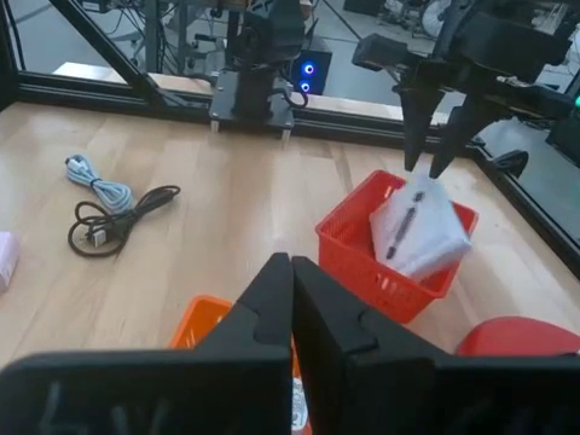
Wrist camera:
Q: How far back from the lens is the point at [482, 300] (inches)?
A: It's 15.9 inches away.
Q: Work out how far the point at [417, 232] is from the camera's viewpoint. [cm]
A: It's 36.4 centimeters away.
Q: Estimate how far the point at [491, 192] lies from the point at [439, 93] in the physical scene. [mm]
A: roughly 298 millimeters
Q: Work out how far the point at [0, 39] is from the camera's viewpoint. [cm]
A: Looks like 49.9 centimeters.
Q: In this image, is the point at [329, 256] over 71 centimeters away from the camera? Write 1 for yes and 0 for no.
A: 0
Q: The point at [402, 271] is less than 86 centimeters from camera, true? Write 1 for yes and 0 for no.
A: 1
